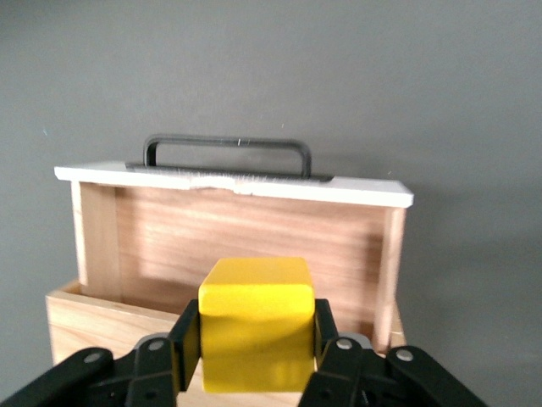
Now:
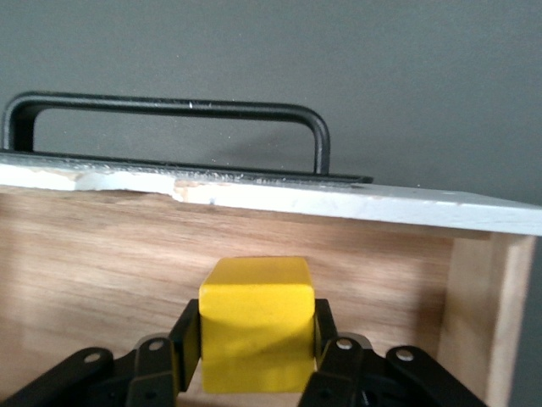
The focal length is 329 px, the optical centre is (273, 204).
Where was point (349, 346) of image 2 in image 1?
on the gripper
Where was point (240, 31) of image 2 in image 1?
[259, 75]
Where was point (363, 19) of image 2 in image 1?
[342, 63]
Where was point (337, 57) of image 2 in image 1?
[325, 90]
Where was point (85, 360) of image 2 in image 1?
on the gripper
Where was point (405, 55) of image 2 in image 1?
[370, 87]
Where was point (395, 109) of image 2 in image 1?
[365, 124]
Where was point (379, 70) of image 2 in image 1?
[354, 98]
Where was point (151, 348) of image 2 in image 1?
on the gripper
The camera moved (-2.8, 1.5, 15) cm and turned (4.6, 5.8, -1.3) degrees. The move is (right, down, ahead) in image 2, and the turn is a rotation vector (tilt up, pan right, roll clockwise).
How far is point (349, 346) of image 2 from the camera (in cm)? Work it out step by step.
Same point in image 1: it moves with the camera, so can't triangulate
Estimated depth ~ 11.4 cm
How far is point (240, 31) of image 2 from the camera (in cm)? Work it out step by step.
Same point in image 1: (259, 75)
Lens distortion: small
Without the rotation = (259, 75) rotated by (-4.6, -5.8, 1.3) degrees = (229, 103)
Parallax in y = 103 - 31 = 72 px
Pixels from centre = 103 - 204 = -101 px
Depth = (focal length * move down - pixels from centre * move ahead) / parallax = (329 * 1.5 - (-101) * 15) / 72 = (493.5 - (-1515)) / 72 = 2008.5 / 72 = 27.9 cm
